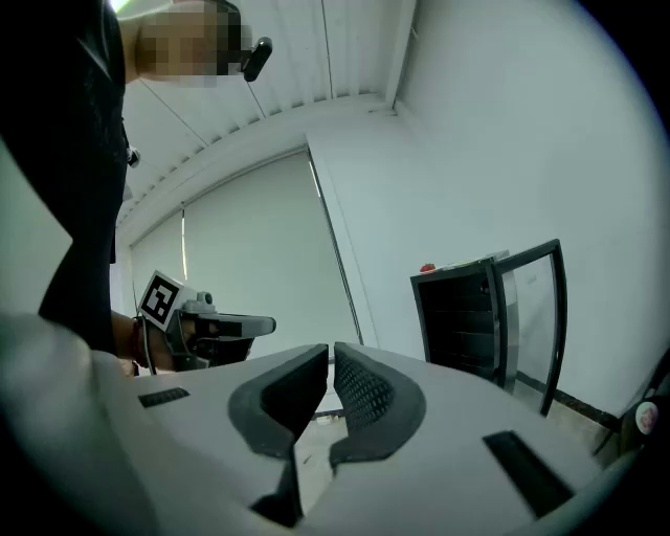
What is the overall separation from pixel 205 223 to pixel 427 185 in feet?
7.424

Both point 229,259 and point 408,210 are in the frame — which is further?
point 229,259

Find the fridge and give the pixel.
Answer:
[472, 313]

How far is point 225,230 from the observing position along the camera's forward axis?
142.7 centimetres

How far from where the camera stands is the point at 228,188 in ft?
4.817

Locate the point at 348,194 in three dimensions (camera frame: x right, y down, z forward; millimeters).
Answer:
(107, -578, 1202)

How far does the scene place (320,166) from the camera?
1.252 metres

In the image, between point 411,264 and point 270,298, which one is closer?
point 411,264

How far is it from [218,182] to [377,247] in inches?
74.03

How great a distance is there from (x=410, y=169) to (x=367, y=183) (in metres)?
0.423

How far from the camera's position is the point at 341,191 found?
1.210 meters

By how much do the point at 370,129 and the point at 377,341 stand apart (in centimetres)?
191.2

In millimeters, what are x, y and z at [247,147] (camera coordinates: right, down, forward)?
(-909, -1243, 1296)

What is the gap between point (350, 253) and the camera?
45.24 inches

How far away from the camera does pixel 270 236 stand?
1.383 metres

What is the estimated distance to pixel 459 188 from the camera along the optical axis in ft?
3.202

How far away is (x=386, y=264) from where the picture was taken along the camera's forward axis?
1.116m
